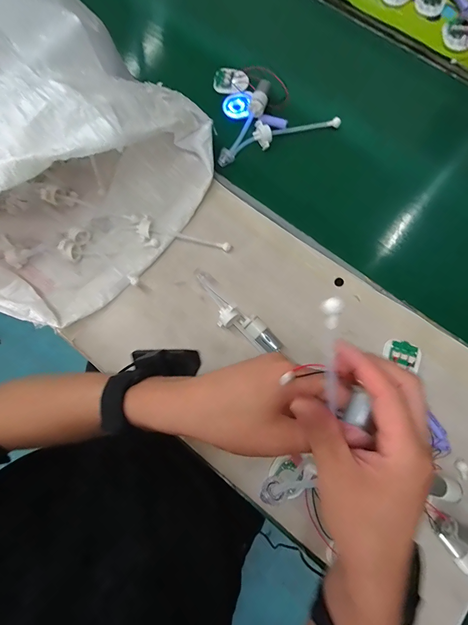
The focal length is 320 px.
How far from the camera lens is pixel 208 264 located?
19.00 inches

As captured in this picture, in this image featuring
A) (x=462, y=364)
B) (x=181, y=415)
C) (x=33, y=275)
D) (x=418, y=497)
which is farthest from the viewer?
(x=33, y=275)

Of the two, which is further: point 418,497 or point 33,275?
point 33,275

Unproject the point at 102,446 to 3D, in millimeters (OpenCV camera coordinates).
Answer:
(-187, 190, 461)

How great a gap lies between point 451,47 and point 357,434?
2.320 feet

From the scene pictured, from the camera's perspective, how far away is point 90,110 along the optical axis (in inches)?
13.49

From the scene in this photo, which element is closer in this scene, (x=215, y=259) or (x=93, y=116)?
(x=93, y=116)

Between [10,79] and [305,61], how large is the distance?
1.916ft

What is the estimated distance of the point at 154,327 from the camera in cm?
47.1

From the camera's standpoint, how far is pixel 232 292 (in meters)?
0.48

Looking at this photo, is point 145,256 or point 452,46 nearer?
point 145,256

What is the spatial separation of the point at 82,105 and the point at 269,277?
11.99 inches

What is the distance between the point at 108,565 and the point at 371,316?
1.379 feet

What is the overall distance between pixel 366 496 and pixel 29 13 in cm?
59.0

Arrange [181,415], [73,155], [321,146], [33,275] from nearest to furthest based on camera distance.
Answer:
1. [181,415]
2. [73,155]
3. [33,275]
4. [321,146]

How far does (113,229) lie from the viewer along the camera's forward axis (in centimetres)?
51.0

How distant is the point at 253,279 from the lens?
1.586 ft

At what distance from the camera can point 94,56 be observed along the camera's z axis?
385 mm

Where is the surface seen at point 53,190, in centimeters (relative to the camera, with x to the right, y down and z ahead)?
(-27.6, -18.6, 49.5)

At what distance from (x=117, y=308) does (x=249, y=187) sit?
0.31 metres

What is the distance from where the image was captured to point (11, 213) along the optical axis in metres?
0.52

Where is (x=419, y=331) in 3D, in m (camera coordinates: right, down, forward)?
(0.263, 0.027, 0.459)

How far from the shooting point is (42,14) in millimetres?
386
